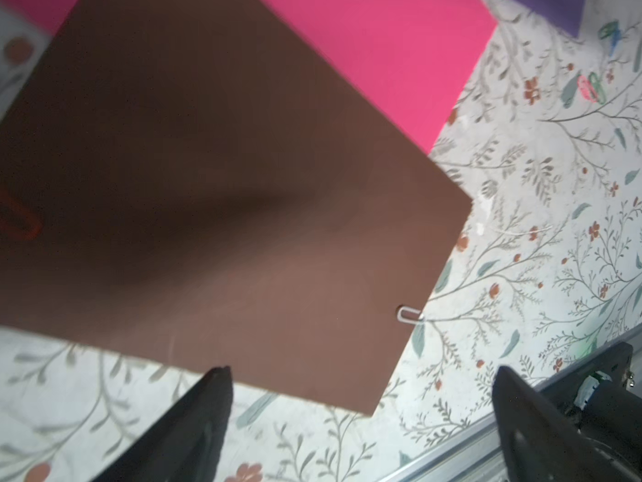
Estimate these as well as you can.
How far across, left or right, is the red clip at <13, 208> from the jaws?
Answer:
left: 11.8 centimetres
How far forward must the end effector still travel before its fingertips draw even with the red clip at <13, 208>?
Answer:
3.1 centimetres
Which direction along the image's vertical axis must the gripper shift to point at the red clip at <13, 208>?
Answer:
up
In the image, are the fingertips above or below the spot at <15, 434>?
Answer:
above
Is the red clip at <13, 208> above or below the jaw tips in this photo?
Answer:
above
